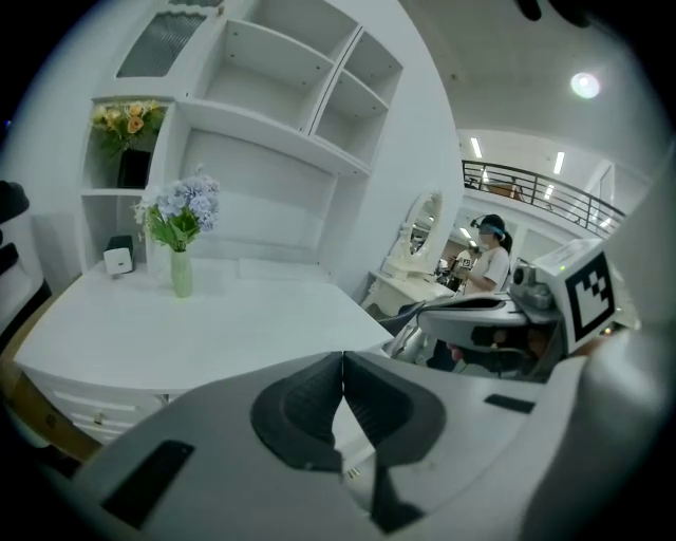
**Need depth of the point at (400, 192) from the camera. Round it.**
The point at (400, 192) sits about 103 centimeters away.

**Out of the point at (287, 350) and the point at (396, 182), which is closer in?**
Going with the point at (287, 350).

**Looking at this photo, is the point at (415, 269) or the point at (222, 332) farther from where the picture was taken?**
The point at (415, 269) is the more distant one.

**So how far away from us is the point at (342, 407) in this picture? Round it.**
Around 34 centimeters.

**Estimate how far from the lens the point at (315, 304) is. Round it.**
I'd estimate 53 centimeters.

